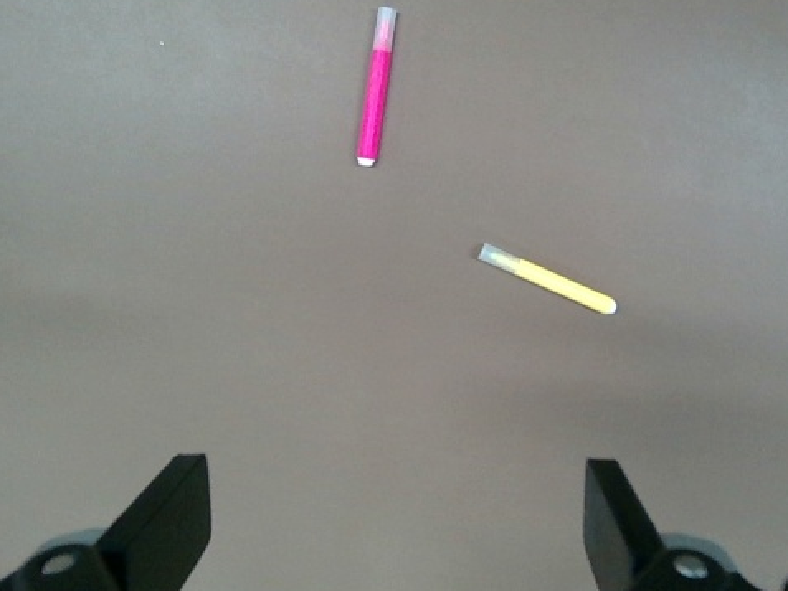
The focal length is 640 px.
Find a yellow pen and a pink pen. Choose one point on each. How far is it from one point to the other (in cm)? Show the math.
Yellow pen: at (496, 256), depth ~ 57.0 cm
Pink pen: at (385, 15), depth ~ 53.9 cm
Difference across the image ~ 22.5 cm
Depth difference = 57.0 - 53.9 = 3.1 cm
Straight-line distance = sqrt(difference across the image**2 + depth difference**2) = sqrt(22.5**2 + 3.1**2) = 22.7 cm
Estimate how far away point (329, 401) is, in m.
0.59
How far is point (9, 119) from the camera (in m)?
0.55
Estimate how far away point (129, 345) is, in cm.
57.8
